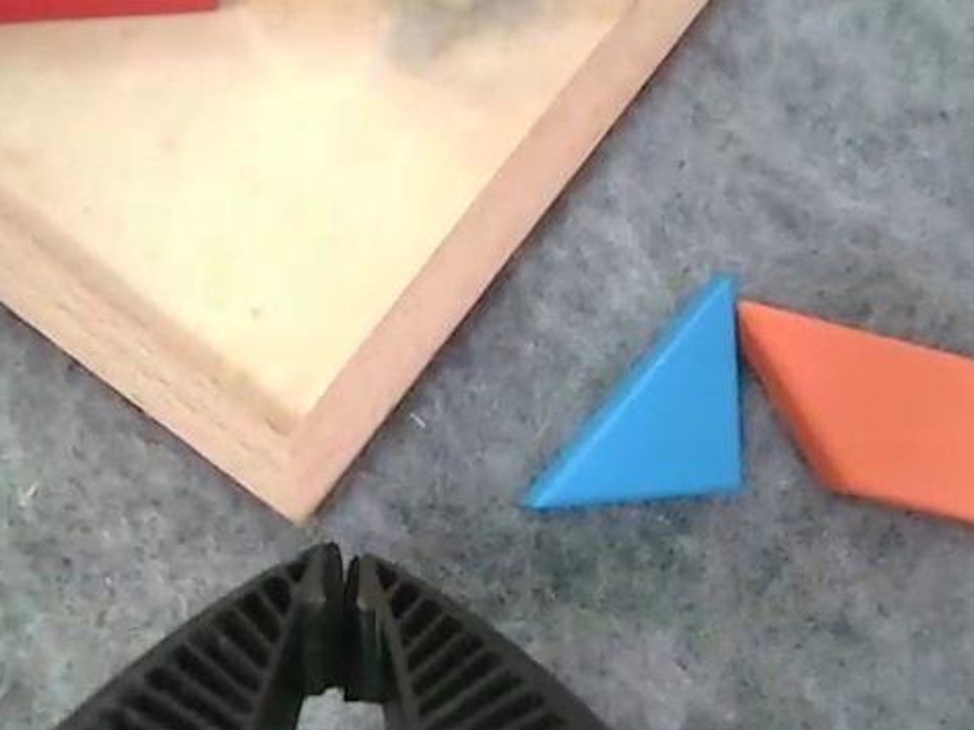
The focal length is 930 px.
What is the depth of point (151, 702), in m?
0.094
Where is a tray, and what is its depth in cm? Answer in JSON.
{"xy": [436, 328], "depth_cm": 14.6}
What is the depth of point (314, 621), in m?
0.112
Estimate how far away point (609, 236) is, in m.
0.158
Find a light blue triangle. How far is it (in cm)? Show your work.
Pixel: (663, 432)
Edge pixels: (622, 384), (740, 484)
Size in the image = √((740 − 622)² + (484 − 384)²) = 155 px
Actual size ≈ 2.4 cm
Distance = focal length × actual size / size in the image = 930 × 2.4 / 155 = 14.4 cm
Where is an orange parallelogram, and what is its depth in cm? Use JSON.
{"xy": [898, 419], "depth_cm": 15.0}
